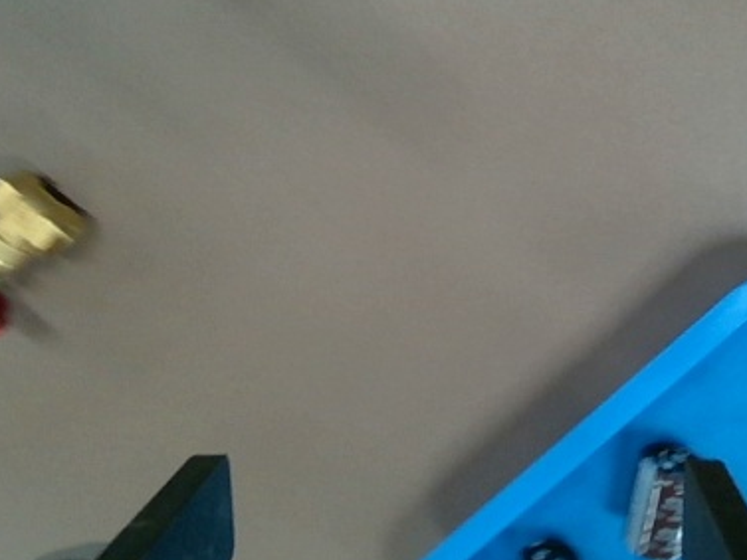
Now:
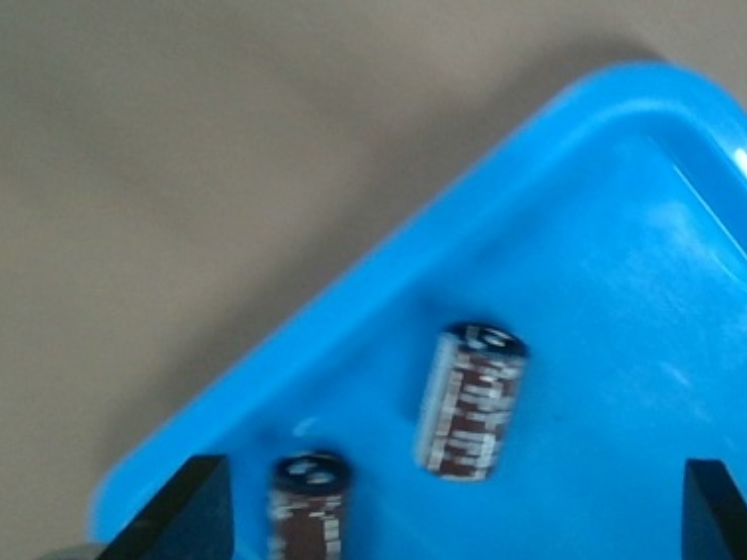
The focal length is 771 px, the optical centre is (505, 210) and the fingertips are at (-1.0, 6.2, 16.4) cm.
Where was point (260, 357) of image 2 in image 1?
[520, 488]
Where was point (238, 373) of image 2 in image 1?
[504, 500]
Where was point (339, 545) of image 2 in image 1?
out of view
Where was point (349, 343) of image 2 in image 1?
[580, 473]
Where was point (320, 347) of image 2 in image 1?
[564, 480]
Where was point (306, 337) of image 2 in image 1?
[554, 474]
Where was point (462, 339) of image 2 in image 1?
[658, 461]
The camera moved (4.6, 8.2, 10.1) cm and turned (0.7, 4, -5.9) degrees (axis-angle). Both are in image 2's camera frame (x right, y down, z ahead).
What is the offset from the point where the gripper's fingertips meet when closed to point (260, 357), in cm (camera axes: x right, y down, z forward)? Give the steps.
In image 1: (520, 488)
Lens distortion: small
Without the rotation = (520, 488) rotated by (-0.7, -4, 5.9) degrees = (437, 497)
Disparity in x = 437 - 260 = 177 px
Pixels from centre = 437 - 505 = -68 px
Depth = (focal length * move right - pixels from centre * move ahead) / disparity = (771 * 4.6 - (-68) * 10.1) / 177 = (3546.6 - (-686.8)) / 177 = 4233.4 / 177 = 23.9 cm
Right of the camera = (x - centre x) * depth / focal length = (260 - 505) * 23.9 / 771 = -7.6 cm
Down from the camera = (y - centre y) * depth / focal length = (357 - 210) * 23.9 / 771 = 4.6 cm
Offset = (right, down, depth) - fingertips = (-7.6, 4.6, 23.9) - (-1.0, 6.2, 16.4) = (-6.6, -1.6, 7.5) cm
Would the fingertips close on that exact spot? no
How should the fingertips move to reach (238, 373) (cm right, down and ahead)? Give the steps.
In image 1: (504, 500)
Lens distortion: small
Without the rotation = (504, 500) rotated by (-0.7, -4, 5.9) degrees = (419, 508)
Disparity in x = 419 - 238 = 181 px
Pixels from centre = 419 - 505 = -86 px
Depth = (focal length * move right - pixels from centre * move ahead) / disparity = (771 * 4.6 - (-86) * 10.1) / 181 = (3546.6 - (-868.6)) / 181 = 4415.2 / 181 = 24.4 cm
Right of the camera = (x - centre x) * depth / focal length = (238 - 505) * 24.4 / 771 = -8.4 cm
Down from the camera = (y - centre y) * depth / focal length = (373 - 210) * 24.4 / 771 = 5.2 cm
Offset = (right, down, depth) - fingertips = (-8.4, 5.2, 24.4) - (-1.0, 6.2, 16.4) = (-7.4, -1.0, 8.0) cm
Would the fingertips close on that exact spot? no
